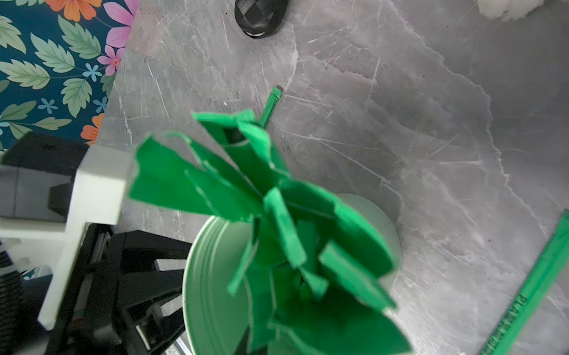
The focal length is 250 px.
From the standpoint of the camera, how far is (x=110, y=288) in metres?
0.16

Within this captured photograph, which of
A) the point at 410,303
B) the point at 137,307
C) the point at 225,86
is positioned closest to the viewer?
the point at 137,307

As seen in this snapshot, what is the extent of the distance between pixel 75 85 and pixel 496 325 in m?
0.74

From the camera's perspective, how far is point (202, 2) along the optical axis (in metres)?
0.38

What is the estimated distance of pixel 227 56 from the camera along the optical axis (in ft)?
1.15

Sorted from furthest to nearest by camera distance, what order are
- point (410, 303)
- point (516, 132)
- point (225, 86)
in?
point (225, 86) > point (410, 303) > point (516, 132)

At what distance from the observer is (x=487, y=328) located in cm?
19.9

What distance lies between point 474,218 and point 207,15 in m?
0.41

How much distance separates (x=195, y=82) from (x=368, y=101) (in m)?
0.26

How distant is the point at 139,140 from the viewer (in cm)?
44.5

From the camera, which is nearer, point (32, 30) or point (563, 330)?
point (563, 330)

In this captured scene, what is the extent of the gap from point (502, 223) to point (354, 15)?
0.23 m

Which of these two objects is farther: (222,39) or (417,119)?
(222,39)

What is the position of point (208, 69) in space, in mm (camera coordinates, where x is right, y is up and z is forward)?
(-111, 149, 368)

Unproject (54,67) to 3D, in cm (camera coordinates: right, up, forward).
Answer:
(-44.7, 19.9, 48.8)

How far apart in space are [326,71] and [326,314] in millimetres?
252

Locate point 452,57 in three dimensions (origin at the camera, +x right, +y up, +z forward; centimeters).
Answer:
(14.8, 9.8, 22.0)

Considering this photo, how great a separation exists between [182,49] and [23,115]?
362mm

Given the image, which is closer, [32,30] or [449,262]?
[449,262]

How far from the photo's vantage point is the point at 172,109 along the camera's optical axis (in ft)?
1.33

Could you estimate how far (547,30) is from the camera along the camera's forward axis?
0.19 m

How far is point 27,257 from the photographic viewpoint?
12.8 cm

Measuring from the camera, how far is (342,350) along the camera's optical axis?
64 millimetres
